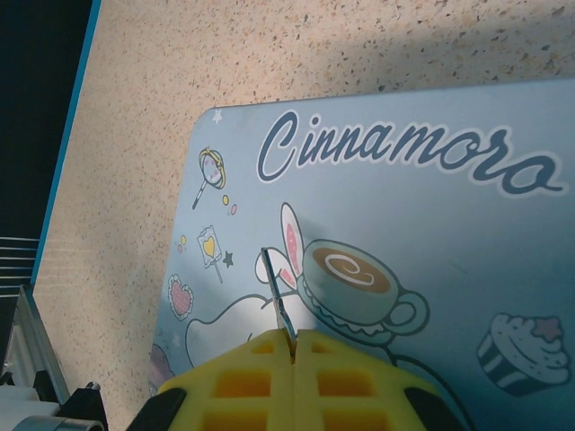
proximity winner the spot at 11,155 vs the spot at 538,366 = spot at 538,366
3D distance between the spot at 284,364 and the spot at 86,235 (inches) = 17.3
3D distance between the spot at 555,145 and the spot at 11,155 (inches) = 27.5
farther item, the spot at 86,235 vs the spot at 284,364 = spot at 86,235
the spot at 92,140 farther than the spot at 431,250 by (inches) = 14.9
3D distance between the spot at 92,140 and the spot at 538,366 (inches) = 20.3
